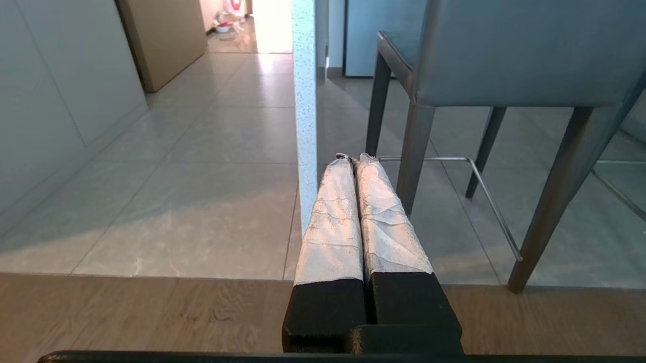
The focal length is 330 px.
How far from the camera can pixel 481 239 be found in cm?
108.4

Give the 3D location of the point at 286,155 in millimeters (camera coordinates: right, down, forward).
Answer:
(-170, -140, 1502)

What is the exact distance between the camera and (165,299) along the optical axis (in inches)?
34.92

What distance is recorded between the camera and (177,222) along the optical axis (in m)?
1.132

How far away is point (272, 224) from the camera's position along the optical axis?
3.704 ft

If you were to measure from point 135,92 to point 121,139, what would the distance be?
31.5 centimetres

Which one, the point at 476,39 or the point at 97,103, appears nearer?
the point at 476,39

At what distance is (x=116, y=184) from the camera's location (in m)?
1.316

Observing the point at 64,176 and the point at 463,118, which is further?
the point at 463,118

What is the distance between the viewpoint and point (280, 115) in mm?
1849

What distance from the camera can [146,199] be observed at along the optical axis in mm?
1237

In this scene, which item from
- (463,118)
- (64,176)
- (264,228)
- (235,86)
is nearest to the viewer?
(264,228)

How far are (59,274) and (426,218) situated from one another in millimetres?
1167

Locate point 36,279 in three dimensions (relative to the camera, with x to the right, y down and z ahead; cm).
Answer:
(-83.6, 26.9, 94.6)

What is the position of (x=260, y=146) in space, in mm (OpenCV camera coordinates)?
(-301, -189, 1564)

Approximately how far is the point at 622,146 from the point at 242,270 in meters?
1.856

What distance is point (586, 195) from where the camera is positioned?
4.197ft

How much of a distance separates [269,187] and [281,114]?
0.691 m

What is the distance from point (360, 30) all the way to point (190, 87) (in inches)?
47.52

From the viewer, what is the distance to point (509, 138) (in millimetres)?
1647

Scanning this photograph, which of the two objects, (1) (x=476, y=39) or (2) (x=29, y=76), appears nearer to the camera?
(1) (x=476, y=39)

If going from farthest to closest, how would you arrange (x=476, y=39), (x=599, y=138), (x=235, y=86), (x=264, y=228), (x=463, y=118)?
1. (x=235, y=86)
2. (x=463, y=118)
3. (x=264, y=228)
4. (x=599, y=138)
5. (x=476, y=39)

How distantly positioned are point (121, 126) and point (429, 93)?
64.33 inches
